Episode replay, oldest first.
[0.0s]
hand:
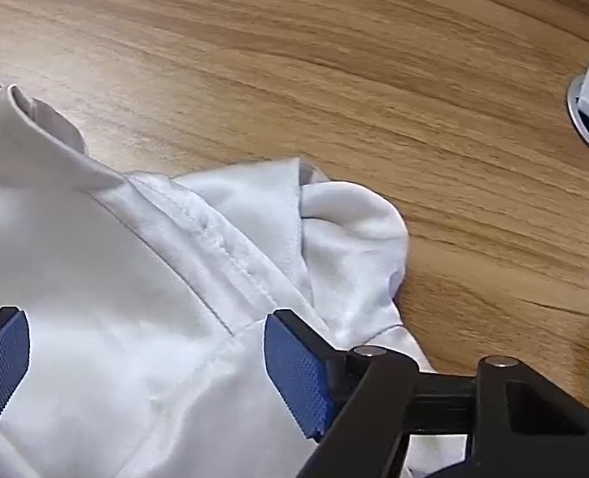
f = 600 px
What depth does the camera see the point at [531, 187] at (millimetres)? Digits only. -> 288
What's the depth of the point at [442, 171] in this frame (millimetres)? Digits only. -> 279
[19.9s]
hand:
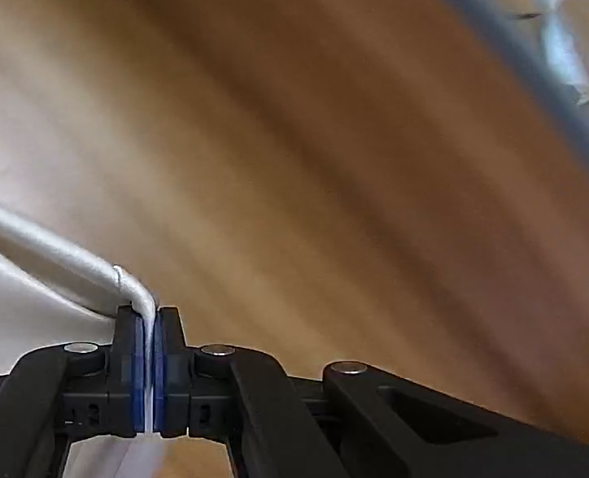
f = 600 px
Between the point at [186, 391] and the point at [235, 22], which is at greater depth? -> point at [235, 22]
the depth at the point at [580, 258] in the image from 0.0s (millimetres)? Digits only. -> 279
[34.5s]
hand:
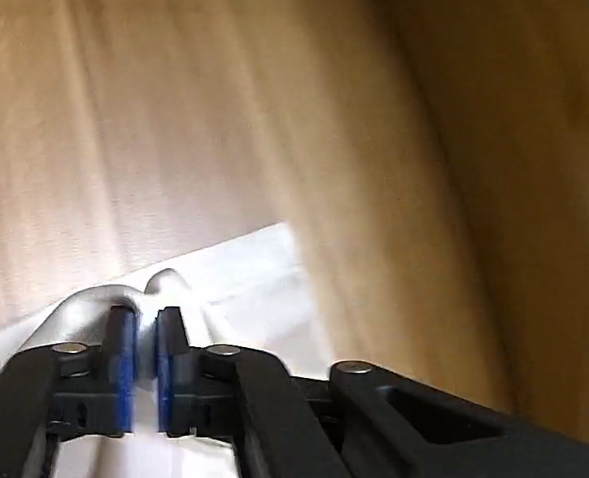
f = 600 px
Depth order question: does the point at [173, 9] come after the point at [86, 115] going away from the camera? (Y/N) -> Y
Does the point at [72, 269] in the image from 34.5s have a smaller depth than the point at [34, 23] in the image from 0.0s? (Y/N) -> Y
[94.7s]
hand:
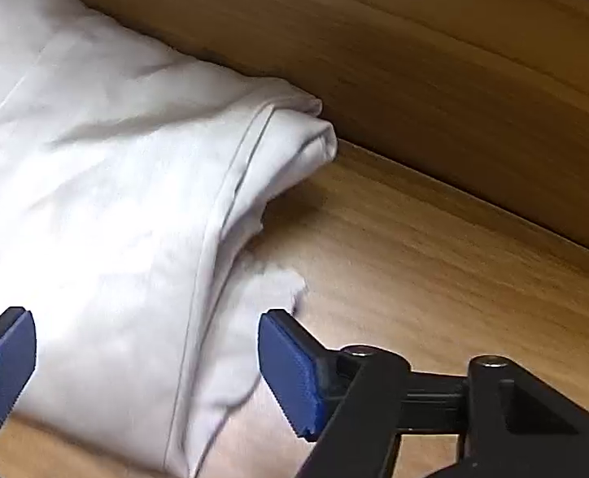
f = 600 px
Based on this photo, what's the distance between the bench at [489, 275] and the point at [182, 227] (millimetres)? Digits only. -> 132
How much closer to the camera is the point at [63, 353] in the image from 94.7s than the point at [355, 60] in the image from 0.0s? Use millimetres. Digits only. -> 78
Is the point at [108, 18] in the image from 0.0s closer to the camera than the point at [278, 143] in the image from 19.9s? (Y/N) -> Y
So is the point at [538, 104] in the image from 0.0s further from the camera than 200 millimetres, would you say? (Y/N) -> Y
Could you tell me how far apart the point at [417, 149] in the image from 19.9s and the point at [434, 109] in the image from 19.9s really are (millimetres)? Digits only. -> 24
